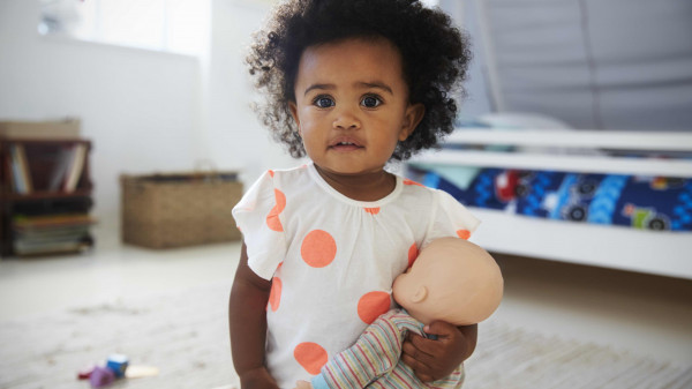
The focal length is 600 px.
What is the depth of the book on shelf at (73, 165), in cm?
263.9
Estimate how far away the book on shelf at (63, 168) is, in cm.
265.8
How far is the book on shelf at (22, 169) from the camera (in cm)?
250.6
